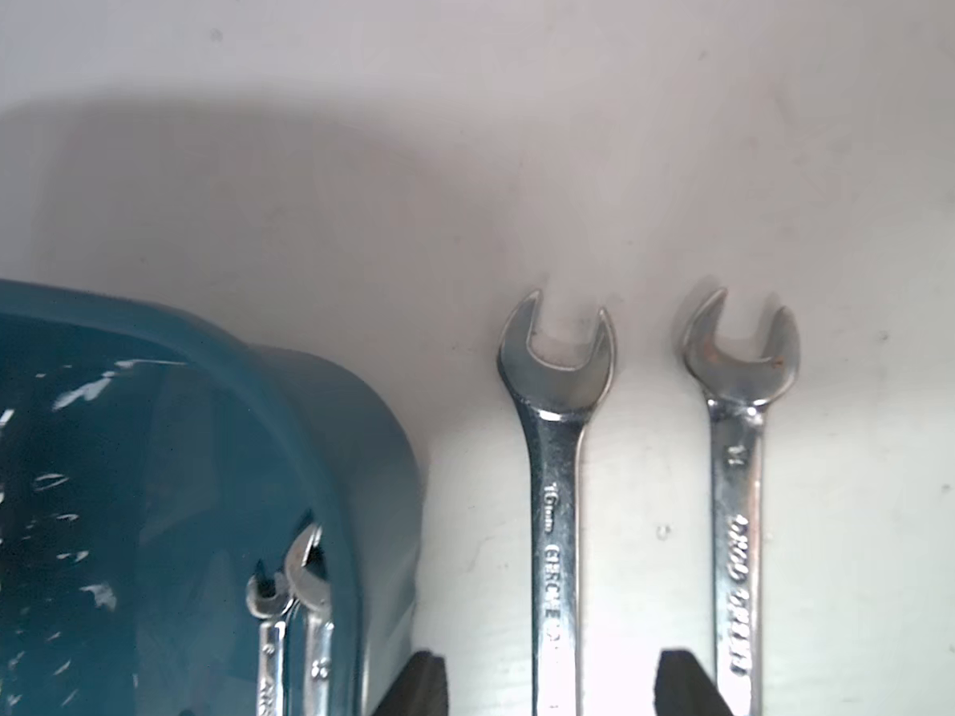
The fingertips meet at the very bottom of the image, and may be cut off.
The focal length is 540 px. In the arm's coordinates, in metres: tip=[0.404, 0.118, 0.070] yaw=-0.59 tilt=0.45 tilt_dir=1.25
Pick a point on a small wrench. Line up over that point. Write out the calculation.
Small wrench: pixel (744, 386)
Where the gripper would land: (571, 555)
Offset right in the picture ≈ 0.046 m
Offset up in the picture ≈ 0.046 m
Picture right, in the arm's axes = (cos(yaw), sin(yaw)) = (cos(-0.59), sin(-0.59)) = (0.831, -0.556)
Picture up, in the arm's axes = (-sin(yaw), cos(yaw)) = (0.556, 0.831)
Move = offset right × picture right + offset up × picture up = 0.046 × (0.831, -0.556) + 0.046 × (0.556, 0.831) = (0.064, 0.013) m
Target = tip + move = (0.404, 0.118) + (0.064, 0.013) = (0.468, 0.131) m
Length of the move = √(0.064² + 0.013²) = 0.065 m
Already lined up (within 0.02 m)? 0.065 ≥ 0.02, so no
